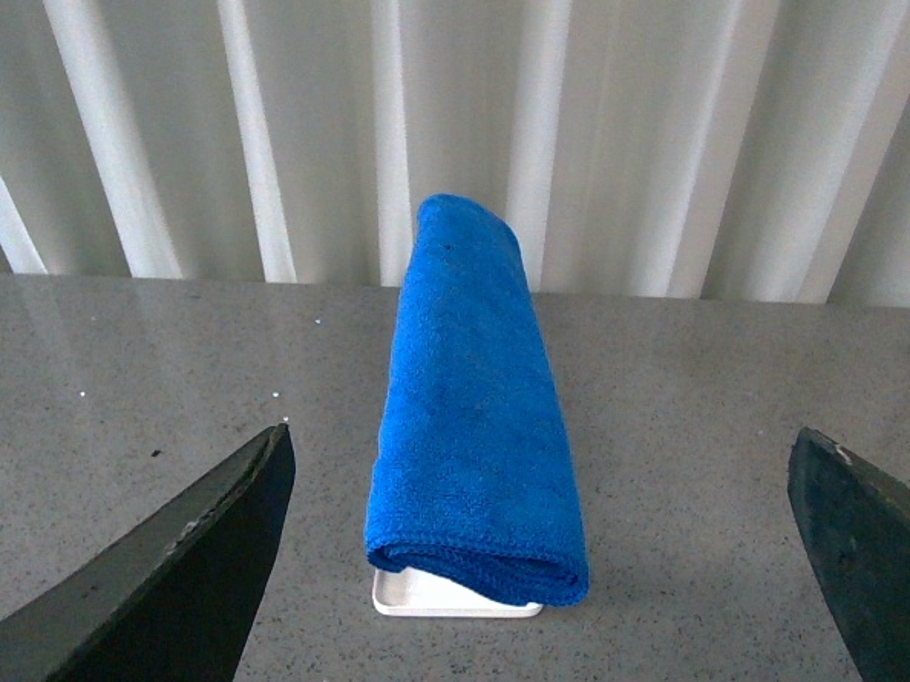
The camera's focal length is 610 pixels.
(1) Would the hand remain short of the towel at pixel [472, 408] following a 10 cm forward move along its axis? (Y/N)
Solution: Y
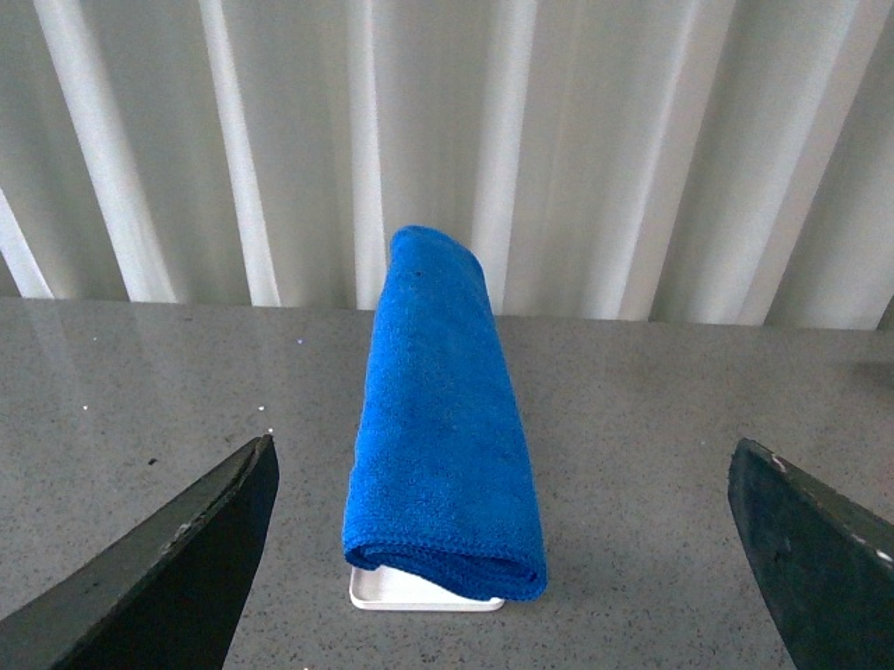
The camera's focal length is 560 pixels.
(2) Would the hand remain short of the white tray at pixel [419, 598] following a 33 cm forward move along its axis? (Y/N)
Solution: N
